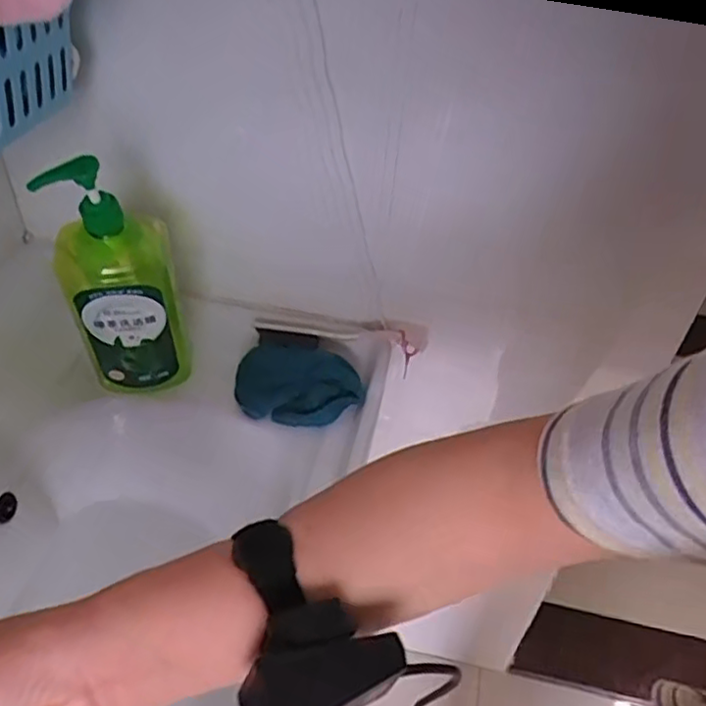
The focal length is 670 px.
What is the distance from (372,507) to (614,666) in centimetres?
133.3

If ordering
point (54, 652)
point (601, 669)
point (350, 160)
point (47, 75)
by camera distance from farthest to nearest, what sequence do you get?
point (601, 669) → point (350, 160) → point (47, 75) → point (54, 652)

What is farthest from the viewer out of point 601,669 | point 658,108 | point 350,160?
point 601,669

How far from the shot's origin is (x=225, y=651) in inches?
11.81

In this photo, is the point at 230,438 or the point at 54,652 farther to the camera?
the point at 230,438

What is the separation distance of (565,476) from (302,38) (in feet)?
1.589

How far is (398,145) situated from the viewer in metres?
0.610

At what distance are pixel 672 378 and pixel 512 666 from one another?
1340 mm

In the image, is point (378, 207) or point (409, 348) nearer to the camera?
point (378, 207)

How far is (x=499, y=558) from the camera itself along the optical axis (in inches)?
13.46

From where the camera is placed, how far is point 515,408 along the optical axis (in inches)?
44.89

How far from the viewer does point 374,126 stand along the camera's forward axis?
2.038ft

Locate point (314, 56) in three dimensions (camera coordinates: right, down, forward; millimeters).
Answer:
(-36, -279, 628)

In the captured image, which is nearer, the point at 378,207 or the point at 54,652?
the point at 54,652

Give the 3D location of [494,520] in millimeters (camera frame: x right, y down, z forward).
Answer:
(72, 85, 340)

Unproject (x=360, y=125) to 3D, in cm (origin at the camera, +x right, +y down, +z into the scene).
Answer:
(0.7, -22.1, 64.5)

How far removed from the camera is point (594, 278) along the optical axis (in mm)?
821

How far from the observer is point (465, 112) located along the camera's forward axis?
47.3 cm

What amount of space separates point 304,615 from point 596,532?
13.8 cm

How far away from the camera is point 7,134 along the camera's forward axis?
562 millimetres

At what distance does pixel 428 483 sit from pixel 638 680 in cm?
135.8

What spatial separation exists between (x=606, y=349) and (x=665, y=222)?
29.1 centimetres

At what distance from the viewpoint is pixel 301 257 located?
33.58 inches
